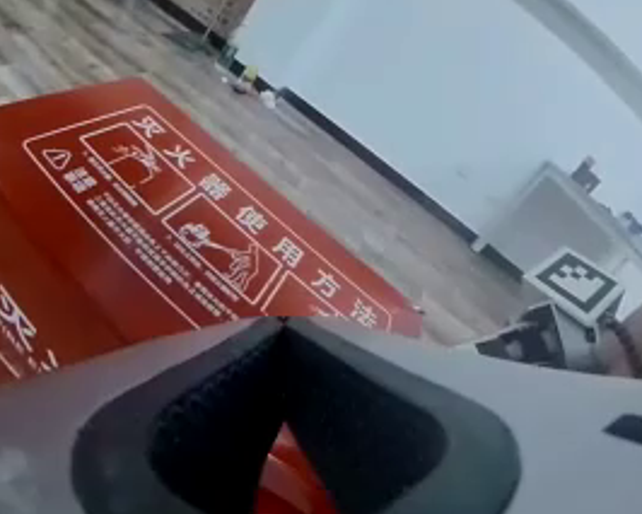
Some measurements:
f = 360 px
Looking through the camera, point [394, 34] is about 1.8 meters away.
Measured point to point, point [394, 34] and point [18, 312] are 2.2 meters apart.
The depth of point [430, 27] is 1.8 meters.
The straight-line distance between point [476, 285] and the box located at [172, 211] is 2.0 meters.
